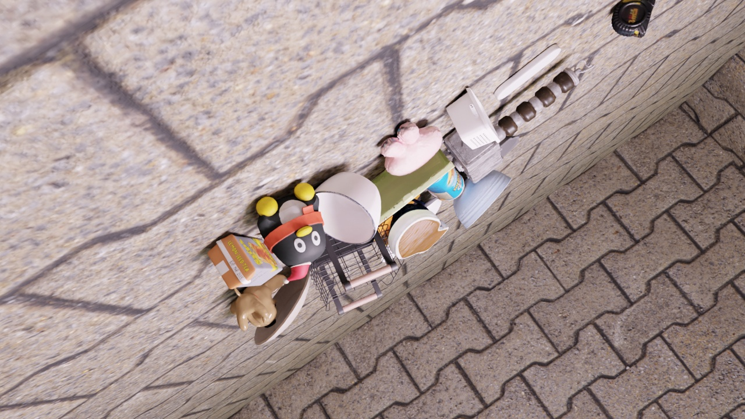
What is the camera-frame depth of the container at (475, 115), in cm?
90.6
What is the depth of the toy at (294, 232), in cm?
78.0
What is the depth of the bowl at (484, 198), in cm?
120.1
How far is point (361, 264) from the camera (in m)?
1.041
